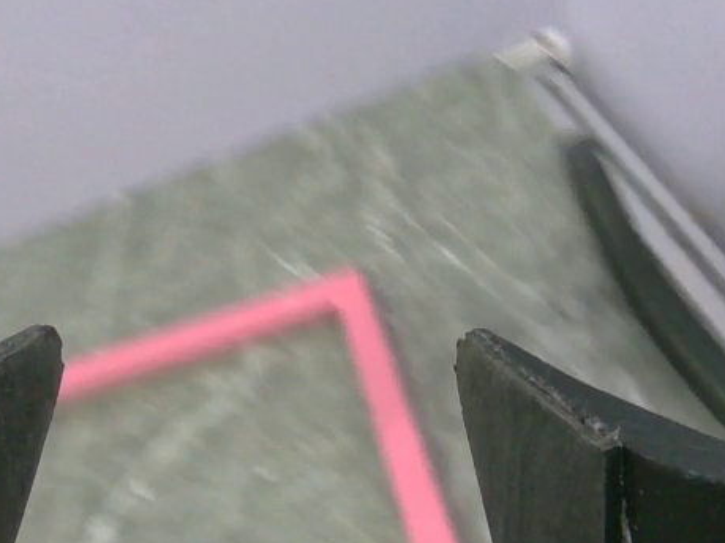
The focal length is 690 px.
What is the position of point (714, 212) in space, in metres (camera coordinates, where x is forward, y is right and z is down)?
(0.455, 0.219, -0.037)

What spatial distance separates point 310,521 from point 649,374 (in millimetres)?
201

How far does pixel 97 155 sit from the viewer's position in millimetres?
518

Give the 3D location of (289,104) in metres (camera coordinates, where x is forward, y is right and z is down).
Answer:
(0.544, -0.059, -0.133)

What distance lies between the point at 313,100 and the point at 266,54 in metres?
0.06

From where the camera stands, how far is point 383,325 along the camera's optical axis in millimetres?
438

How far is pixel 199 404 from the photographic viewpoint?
16.80 inches

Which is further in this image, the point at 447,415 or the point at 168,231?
the point at 168,231

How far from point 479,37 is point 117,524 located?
440mm

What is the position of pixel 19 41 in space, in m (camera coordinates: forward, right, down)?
(0.431, -0.229, -0.154)

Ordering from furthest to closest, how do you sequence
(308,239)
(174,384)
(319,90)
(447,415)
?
(319,90) > (308,239) > (174,384) > (447,415)

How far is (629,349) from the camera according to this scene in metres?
0.40

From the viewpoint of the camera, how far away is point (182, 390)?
17.07 inches

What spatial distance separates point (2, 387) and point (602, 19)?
0.49m

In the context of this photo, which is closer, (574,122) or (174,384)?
(174,384)

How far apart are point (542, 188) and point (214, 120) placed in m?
0.25

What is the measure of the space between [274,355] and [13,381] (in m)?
0.32

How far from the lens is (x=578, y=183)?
18.22 inches

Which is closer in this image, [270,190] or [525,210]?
[525,210]

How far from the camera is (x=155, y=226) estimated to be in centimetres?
52.2

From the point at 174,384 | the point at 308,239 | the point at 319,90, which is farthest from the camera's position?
the point at 319,90

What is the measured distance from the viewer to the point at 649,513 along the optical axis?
7.6cm

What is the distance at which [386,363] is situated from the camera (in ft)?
1.32
